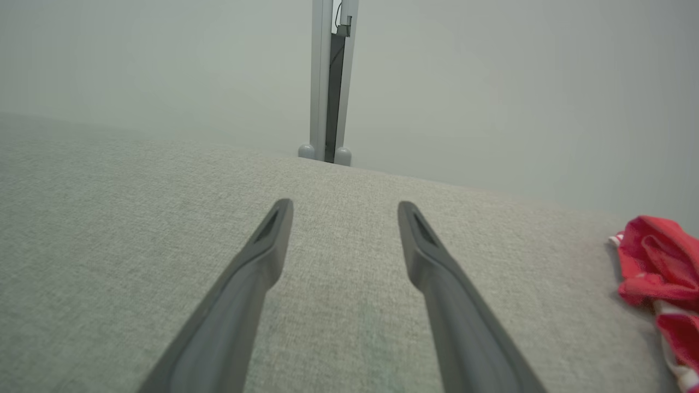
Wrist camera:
Estimate depth: point <446, 113>. [centimeters] Say it as you would aloud. Fifty-four centimetres.
Measured from the camera, is point <489, 293> farther than point <497, 223>? No.
Quick one: depth of point <156, 151> (centimeters)? Say it as you would aloud. Twenty-six centimetres.
Which is further off, point <299, 195> or point <98, 111>? Point <98, 111>.
I want to know how far point <544, 188> is from the camera. [centimeters] Say it as you would aloud. Fifty-eight centimetres.
